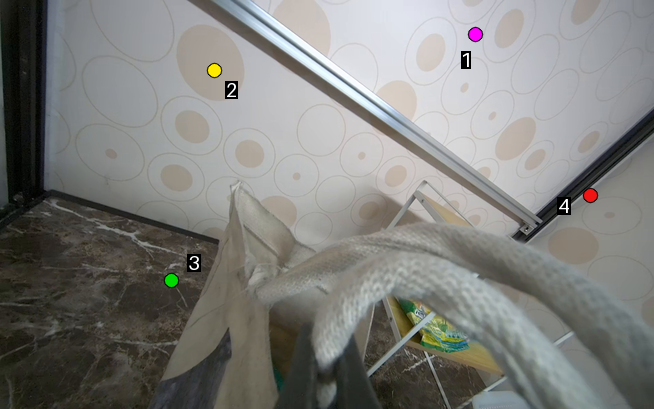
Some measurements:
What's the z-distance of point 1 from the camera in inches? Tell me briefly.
17.2 inches from the camera.
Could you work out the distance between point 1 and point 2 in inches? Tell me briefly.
Roughly 19.3 inches.
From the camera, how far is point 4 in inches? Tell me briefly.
About 26.8 inches from the camera.
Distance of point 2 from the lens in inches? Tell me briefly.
About 15.6 inches from the camera.
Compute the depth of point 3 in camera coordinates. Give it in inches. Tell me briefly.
Around 16.2 inches.
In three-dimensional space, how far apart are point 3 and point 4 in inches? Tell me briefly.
Close to 44.1 inches.
